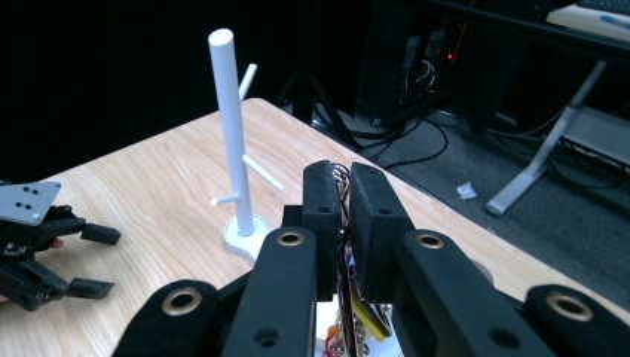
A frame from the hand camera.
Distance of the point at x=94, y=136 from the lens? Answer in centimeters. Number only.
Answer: 101.2
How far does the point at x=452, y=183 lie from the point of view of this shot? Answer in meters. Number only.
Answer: 1.496
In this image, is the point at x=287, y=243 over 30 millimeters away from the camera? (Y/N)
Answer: Y
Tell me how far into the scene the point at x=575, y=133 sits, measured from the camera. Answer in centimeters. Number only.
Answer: 134.0
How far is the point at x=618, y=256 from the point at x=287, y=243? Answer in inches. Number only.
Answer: 65.7
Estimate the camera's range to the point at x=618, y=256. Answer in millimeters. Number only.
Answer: 1227
